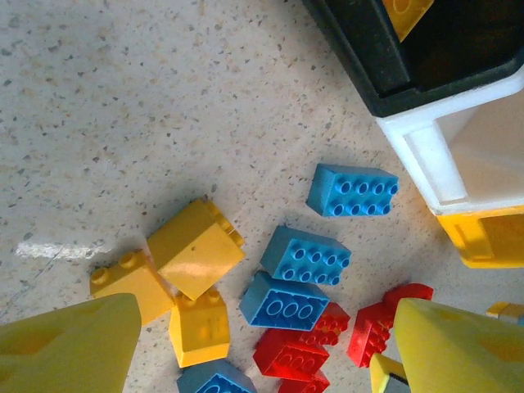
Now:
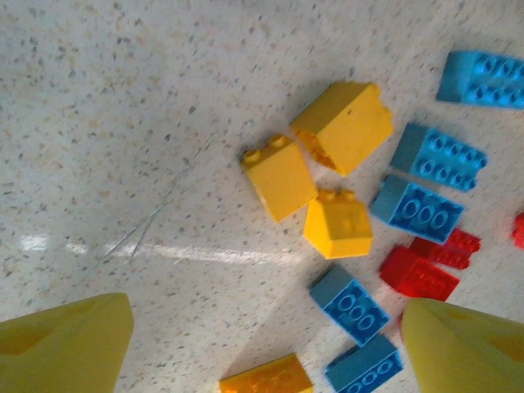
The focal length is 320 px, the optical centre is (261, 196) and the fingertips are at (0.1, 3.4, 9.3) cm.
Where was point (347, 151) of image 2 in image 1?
[193, 281]
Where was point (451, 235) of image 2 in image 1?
[318, 322]
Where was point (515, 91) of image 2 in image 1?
[373, 204]
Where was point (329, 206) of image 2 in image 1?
[187, 314]
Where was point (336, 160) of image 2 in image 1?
[182, 289]
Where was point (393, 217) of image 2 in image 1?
[255, 318]
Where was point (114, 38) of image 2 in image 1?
out of view
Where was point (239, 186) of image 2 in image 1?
[90, 298]
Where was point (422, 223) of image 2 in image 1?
[288, 316]
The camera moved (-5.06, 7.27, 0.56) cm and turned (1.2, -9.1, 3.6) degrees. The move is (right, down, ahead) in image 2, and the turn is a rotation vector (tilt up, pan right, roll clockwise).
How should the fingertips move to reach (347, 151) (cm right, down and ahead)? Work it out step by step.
Same point in image 1: (193, 281)
Lens distortion: small
Without the rotation = (193, 281) rotated by (-1.2, 9.1, -3.6) degrees = (250, 289)
Parallax in y = 289 − 151 = 138 px
Pixels from centre = 289 − 196 = 93 px
Depth = (focal length × move down − pixels from centre × move ahead) / parallax = (320 × 7.27 − 93 × 0.56) / 138 = (2326.4 − 52.08) / 138 = 2274.32 / 138 = 16.5 cm
Right of the camera = (x − centre x) × depth / focal length = (347 − 261) × 16.5 / 320 = 4.4 cm
Down from the camera = (y − centre y) × depth / focal length = (151 − 196) × 16.5 / 320 = -2.3 cm
Offset = (right, down, depth) − fingertips = (4.4, -2.3, 16.5) − (0.1, 3.4, 9.3) = (4.3, -5.7, 7.2) cm
Between the fingers? no
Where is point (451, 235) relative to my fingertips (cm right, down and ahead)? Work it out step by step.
Same point in image 1: (318, 322)
Lens distortion: small
Without the rotation = (318, 322) rotated by (-1.2, 9.1, -3.6) degrees = (382, 330)
Parallax in y = 330 − 235 = 95 px
Pixels from centre = 330 − 196 = 134 px
Depth = (focal length × move down − pixels from centre × move ahead) / parallax = (320 × 7.27 − 134 × 0.56) / 95 = (2326.4 − 75.04) / 95 = 2251.36 / 95 = 23.7 cm
Right of the camera ≈ 14.2 cm
Down from the camera ≈ 3.0 cm
Offset = (right, down, depth) − fingertips = (14.2, 3.0, 23.7) − (0.1, 3.4, 9.3) = (14.1, -0.4, 14.4) cm
Between the fingers? no
